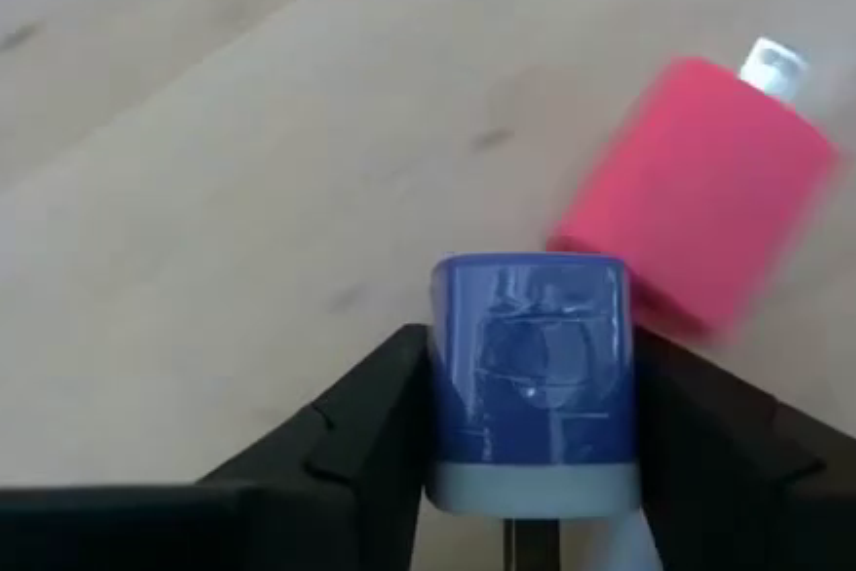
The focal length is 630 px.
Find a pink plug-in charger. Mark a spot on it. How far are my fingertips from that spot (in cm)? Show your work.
Where the fingertips would meet: pixel (516, 345), depth ~ 11.0 cm
Pink plug-in charger: pixel (697, 195), depth ~ 10.6 cm
Ahead = object depth - fingertip depth = 10.6 - 11.0 = -0.4 cm
Right of the fingertips ~ 3.0 cm
Down from the fingertips ~ -2.6 cm
Total distance = sqrt(ahead**2 + right**2 + down**2) = sqrt((-0.4)**2 + 3.0**2 + (-2.6)**2) = 4.0 cm
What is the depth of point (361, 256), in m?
0.14
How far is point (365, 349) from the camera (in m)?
0.14
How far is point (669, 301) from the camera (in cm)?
10.3
